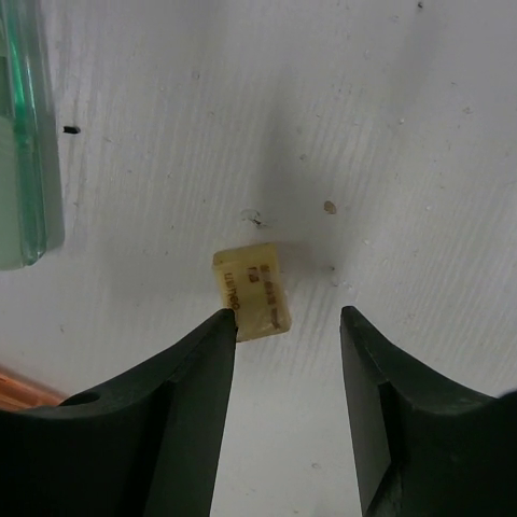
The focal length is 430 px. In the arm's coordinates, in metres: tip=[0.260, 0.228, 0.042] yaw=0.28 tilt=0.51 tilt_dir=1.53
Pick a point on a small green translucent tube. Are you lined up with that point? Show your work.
Small green translucent tube: pixel (0, 199)
Going straight down, the gripper lands at: (285, 307)
Gap right in the image ≈ -0.085 m
Gap up in the image ≈ 0.044 m
Image right, in the arm's axes = (cos(yaw), sin(yaw)) = (cos(0.28), sin(0.28)) = (0.961, 0.276)
Image up, in the arm's axes = (-sin(yaw), cos(yaw)) = (-0.276, 0.961)
Move = gap right × image right + gap up × image up = -0.085 × (0.961, 0.276) + 0.044 × (-0.276, 0.961) = (-0.094, 0.019) m
Target = tip + move = (0.260, 0.228) + (-0.094, 0.019) = (0.166, 0.247) m
Distance to move = √((-0.094)² + 0.019²) = 0.096 m
Lined up (within 0.02 m)? 0.096 ≥ 0.02, so no
